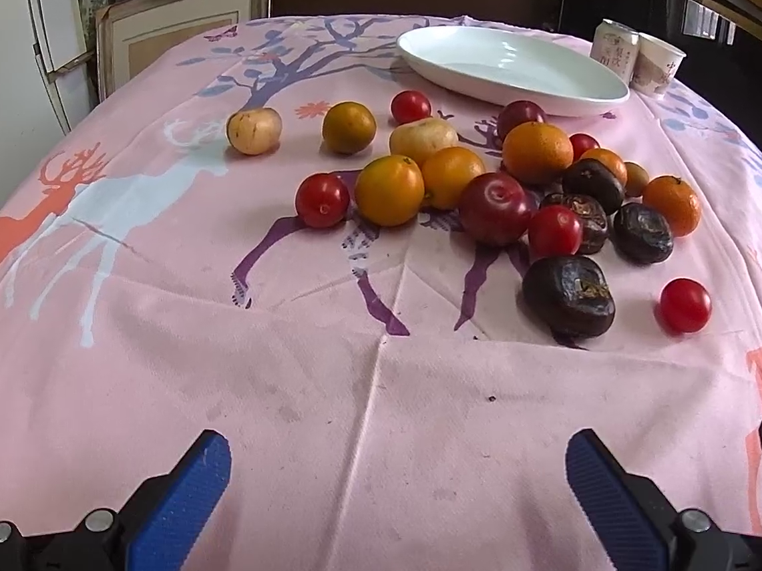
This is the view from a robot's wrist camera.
If you swept your gaze across the photo from one side edge to the other, which edge, left or right, should you start from to reach the big dark fruit at [569, 296] as late as possible? Return JSON. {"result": "left"}
A scan reads the image's pixels row by row starting from the top. Which does it reach first, the fruits or the big dark fruit at [569, 296]? Return JSON. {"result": "the fruits"}
